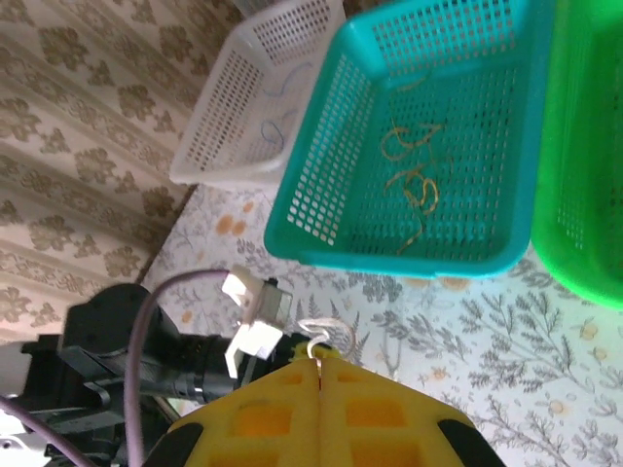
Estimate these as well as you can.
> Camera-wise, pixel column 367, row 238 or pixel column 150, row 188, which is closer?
pixel column 367, row 238
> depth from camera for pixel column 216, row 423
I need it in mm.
62
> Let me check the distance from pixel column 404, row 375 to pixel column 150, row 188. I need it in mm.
620
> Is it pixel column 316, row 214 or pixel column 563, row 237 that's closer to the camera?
pixel column 563, row 237
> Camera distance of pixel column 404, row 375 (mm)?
380
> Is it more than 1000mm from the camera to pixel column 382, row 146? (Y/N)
N
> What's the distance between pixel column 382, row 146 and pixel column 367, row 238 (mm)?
136
